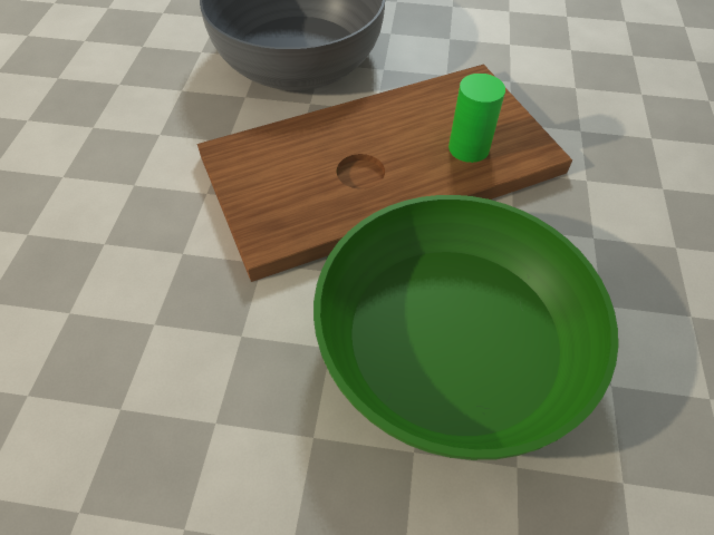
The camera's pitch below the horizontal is 55 degrees.
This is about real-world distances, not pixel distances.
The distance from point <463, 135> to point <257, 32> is 0.186 metres.
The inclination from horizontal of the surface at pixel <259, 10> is 52 degrees.
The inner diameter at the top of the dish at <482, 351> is 0.122 metres.
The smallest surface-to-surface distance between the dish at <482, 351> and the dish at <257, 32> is 0.116 metres.
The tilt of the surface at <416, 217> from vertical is 22 degrees.
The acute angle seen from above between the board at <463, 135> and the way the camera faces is 66 degrees.
